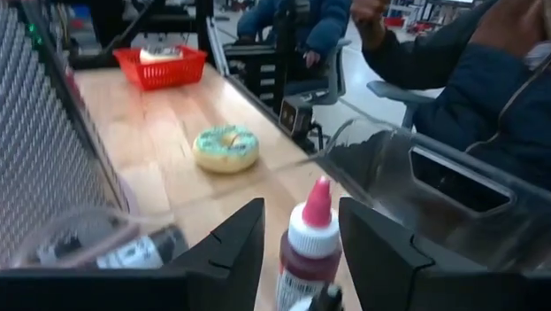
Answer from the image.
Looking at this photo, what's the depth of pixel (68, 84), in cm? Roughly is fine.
Roughly 18 centimetres.

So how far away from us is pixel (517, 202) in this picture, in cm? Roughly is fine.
I'd estimate 20 centimetres.

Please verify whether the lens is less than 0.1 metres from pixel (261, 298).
No.

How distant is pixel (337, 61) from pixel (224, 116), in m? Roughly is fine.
Approximately 1.35 metres.

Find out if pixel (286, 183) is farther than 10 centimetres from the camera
Yes.

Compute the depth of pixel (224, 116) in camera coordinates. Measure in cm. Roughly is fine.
About 48 centimetres from the camera.

